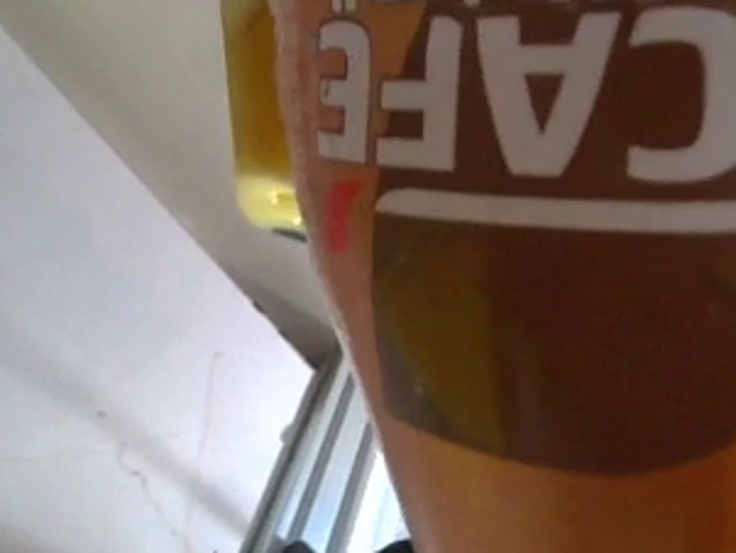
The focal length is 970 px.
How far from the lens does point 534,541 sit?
7.4cm

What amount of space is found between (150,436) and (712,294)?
50.0 centimetres

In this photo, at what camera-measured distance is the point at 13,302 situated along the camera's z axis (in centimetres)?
50.4

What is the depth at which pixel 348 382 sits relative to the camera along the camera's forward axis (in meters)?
0.731

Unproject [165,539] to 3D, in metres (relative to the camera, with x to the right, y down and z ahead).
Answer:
(-0.106, 0.136, 0.505)

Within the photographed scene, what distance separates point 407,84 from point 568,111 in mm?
12

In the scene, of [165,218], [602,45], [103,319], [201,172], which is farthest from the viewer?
[201,172]

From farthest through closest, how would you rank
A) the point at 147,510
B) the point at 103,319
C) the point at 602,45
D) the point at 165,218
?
the point at 165,218 → the point at 103,319 → the point at 147,510 → the point at 602,45

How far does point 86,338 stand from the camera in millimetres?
534

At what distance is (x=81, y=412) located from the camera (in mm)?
503

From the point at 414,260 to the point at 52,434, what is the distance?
0.445 metres

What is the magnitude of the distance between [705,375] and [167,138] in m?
0.679

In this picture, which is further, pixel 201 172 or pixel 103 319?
pixel 201 172

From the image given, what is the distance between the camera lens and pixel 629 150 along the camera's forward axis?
0.063m

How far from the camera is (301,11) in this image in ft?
0.249

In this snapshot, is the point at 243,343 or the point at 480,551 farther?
the point at 243,343

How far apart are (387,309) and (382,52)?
0.020m

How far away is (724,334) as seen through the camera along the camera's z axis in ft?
0.212

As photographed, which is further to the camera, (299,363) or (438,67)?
(299,363)

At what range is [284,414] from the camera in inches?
25.44

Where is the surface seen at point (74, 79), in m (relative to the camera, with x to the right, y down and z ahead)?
(-0.218, -0.146, 0.700)

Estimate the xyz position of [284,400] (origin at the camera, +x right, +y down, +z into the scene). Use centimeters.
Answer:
(-5.6, 8.3, 65.6)

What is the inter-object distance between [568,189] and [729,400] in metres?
0.018
